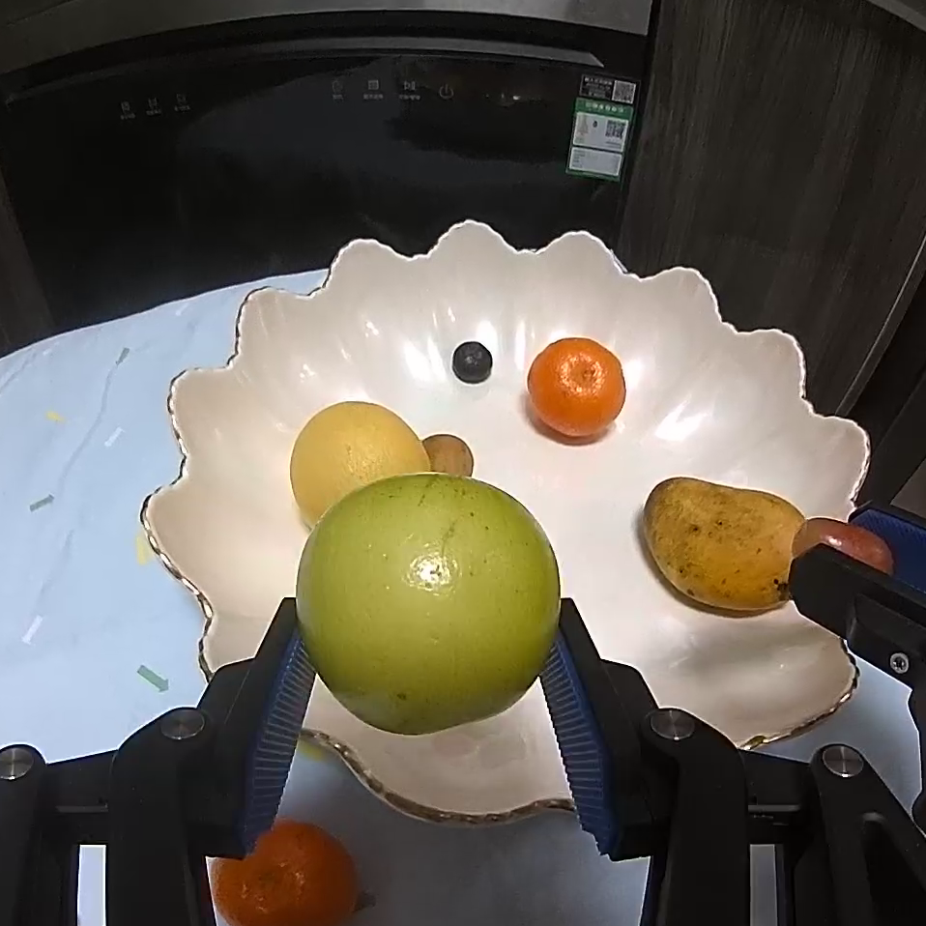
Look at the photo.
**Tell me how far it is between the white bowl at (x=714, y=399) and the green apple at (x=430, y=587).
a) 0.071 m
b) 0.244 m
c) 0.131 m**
b)

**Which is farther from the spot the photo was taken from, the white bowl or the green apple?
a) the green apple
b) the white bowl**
b)

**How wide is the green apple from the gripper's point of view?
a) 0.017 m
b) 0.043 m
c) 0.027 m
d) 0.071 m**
b)

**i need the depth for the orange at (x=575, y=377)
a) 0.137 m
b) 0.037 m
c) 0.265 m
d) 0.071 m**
c)

